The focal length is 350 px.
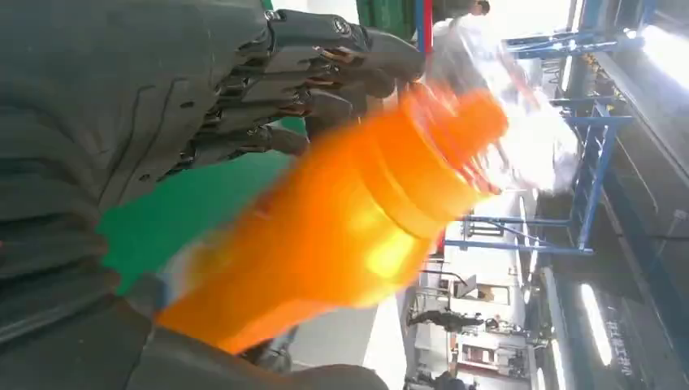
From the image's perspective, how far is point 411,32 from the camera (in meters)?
2.541

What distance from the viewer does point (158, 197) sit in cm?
43.0

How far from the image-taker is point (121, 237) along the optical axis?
0.381 metres

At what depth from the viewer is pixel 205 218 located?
508mm

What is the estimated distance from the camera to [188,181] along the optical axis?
481 mm
